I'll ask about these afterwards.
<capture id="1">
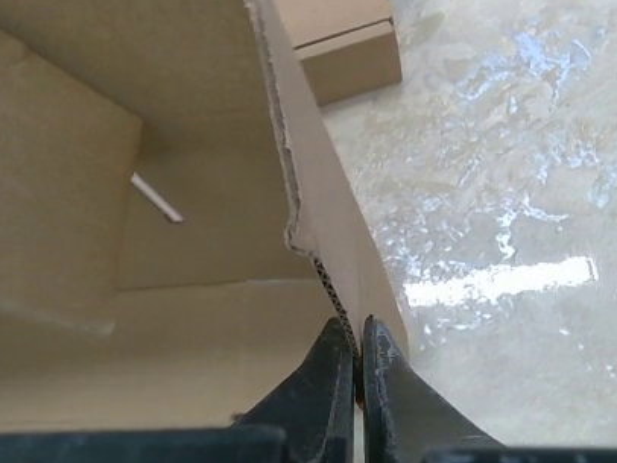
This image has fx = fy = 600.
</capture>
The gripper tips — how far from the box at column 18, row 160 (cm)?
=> 8.6
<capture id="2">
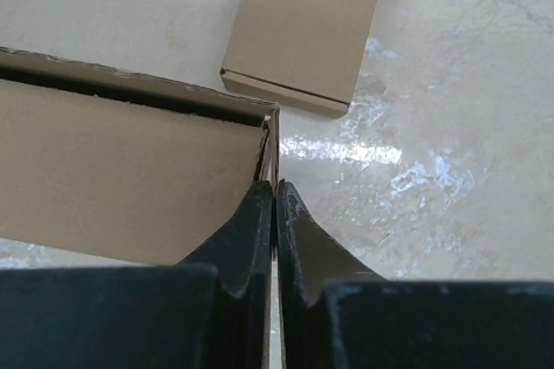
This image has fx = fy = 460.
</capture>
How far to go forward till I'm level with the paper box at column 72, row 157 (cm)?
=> 2.1
